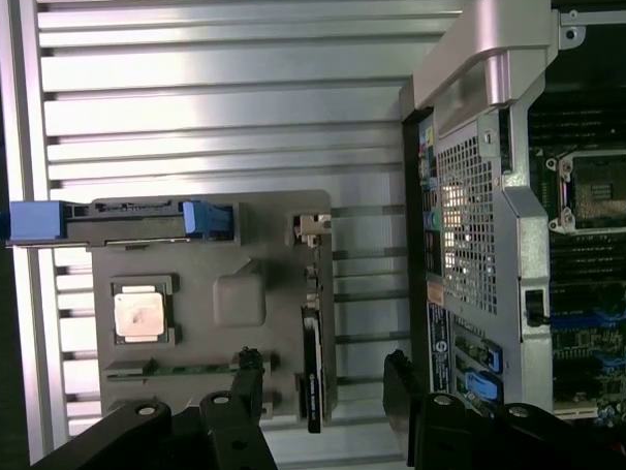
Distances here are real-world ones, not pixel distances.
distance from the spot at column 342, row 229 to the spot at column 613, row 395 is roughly 293 mm
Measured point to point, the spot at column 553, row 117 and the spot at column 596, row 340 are 208 mm apart.
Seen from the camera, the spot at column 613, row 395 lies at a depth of 375 mm.
